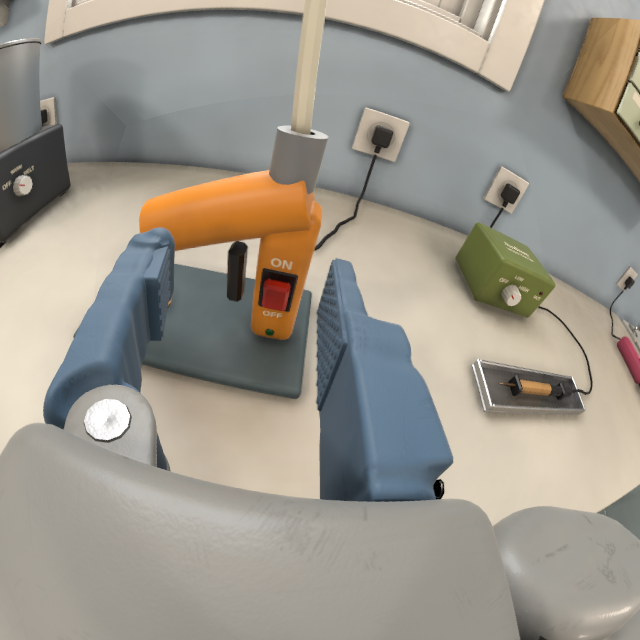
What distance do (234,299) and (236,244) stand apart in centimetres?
4.6

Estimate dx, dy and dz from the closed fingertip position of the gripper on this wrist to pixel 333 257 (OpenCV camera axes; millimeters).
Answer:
(16, -63, 219)

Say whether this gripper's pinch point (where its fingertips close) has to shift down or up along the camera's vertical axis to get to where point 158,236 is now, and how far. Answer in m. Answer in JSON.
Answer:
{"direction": "up", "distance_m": 0.018}

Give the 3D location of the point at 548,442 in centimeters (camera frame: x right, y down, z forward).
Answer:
(27.0, 14.5, 24.2)

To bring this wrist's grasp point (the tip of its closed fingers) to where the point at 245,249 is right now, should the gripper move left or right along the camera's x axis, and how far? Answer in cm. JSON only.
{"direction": "left", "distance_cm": 5.3}

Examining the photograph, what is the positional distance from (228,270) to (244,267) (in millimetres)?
12

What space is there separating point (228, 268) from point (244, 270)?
1.3cm

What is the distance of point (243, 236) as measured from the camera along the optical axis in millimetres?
163

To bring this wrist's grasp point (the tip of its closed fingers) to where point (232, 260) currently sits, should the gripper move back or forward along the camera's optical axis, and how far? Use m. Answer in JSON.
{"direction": "forward", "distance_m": 0.044}

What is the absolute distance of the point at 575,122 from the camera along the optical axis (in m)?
0.317

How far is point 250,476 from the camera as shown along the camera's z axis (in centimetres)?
17.2

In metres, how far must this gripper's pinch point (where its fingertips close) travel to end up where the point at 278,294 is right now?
0.050

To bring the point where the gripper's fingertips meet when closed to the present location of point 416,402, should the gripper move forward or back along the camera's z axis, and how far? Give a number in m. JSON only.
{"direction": "back", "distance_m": 0.082}

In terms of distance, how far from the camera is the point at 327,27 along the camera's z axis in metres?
0.290

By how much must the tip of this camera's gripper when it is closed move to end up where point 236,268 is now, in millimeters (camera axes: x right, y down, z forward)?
(-60, -19, 49)

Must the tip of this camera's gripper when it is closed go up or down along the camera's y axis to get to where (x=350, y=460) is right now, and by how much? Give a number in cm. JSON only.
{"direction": "down", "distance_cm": 4.7}

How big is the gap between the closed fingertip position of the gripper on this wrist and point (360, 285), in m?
0.201

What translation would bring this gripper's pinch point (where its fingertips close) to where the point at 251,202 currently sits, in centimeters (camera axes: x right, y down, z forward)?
(-3.9, -4.7, 0.1)

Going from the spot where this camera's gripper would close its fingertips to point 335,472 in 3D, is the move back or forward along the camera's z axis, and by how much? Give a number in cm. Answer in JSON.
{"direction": "back", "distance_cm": 8.1}

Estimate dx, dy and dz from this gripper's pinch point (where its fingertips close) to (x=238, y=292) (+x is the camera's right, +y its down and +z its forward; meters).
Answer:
(-0.063, -0.004, 0.067)
